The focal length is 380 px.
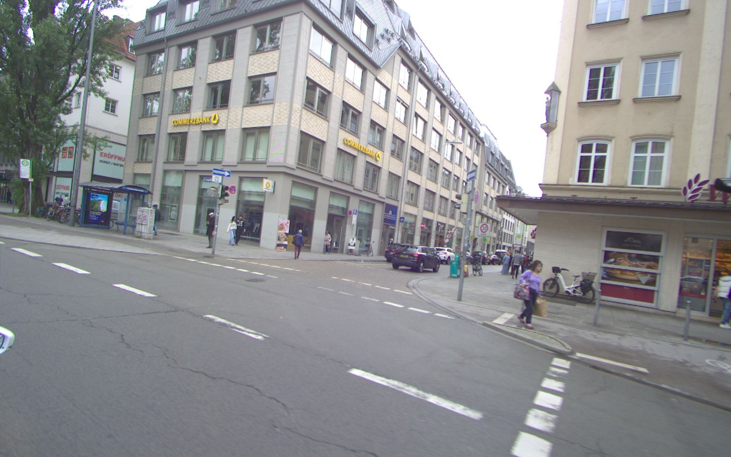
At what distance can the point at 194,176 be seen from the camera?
90.8 ft

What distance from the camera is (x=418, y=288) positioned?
43.7 feet

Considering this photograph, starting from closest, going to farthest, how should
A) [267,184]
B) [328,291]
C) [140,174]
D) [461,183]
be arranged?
1. [328,291]
2. [267,184]
3. [140,174]
4. [461,183]

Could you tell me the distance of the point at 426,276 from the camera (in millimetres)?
19209

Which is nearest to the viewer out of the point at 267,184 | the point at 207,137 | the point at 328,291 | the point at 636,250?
the point at 328,291

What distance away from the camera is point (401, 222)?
3704 centimetres

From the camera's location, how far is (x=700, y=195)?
11857mm

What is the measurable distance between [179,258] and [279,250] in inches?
368

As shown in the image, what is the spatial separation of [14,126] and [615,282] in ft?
115

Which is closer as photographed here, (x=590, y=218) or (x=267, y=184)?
(x=590, y=218)

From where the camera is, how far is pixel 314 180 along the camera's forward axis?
25504 millimetres

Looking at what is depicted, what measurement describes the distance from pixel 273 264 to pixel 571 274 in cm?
1202

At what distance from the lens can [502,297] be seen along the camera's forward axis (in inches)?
515

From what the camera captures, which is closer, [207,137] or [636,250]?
[636,250]

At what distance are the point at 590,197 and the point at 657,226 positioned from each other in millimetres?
2351

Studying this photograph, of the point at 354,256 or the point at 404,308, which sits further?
the point at 354,256

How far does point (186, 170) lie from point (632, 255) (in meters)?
27.7

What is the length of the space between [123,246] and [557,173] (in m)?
18.0

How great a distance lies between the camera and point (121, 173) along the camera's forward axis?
131 ft

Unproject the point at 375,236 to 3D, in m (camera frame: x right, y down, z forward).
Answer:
(0.80, -0.19, 33.62)

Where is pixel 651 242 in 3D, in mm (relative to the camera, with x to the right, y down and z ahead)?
(10201, 133, 13455)

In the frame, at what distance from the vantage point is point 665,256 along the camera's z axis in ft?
43.5

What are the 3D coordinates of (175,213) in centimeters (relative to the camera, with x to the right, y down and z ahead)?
(-1477, -190, 2899)
